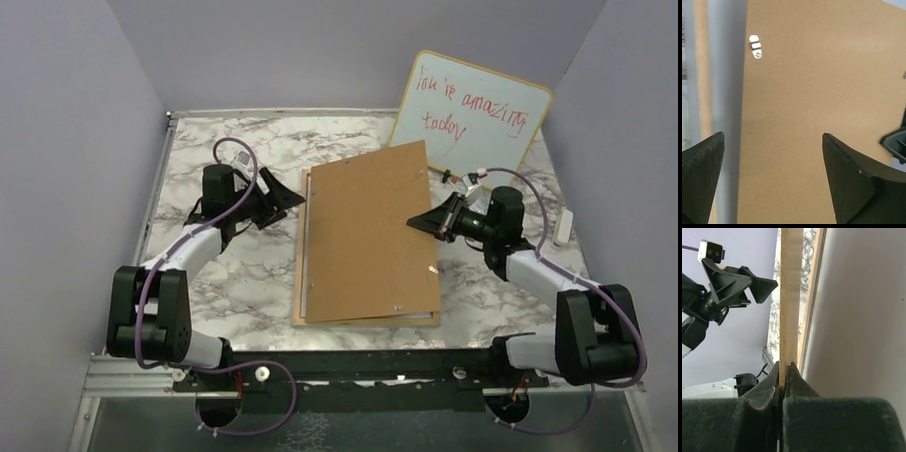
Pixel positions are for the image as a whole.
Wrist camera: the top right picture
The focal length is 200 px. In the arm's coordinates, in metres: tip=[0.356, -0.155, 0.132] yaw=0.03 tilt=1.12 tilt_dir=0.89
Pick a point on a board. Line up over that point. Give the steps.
Board: pixel (831, 89)
Where the gripper would land: (699, 123)
Error right in the image ≈ 0.131 m
Error up in the image ≈ 0.034 m
Image right, in the arm's axes = (cos(yaw), sin(yaw)) = (cos(0.03), sin(0.03)) = (1.000, 0.030)
Image up, in the arm's axes = (-sin(yaw), cos(yaw)) = (-0.030, 1.000)
Move = error right * image right + error up * image up = 0.131 * (1.000, 0.030) + 0.034 * (-0.030, 1.000) = (0.130, 0.038) m
Goal = tip + move = (0.356, -0.155) + (0.130, 0.038) = (0.486, -0.117) m
Distance to move = sqrt(0.130^2 + 0.038^2) = 0.135 m
Lined up to begin with (within 0.02 m)? 0.135 >= 0.02, so no
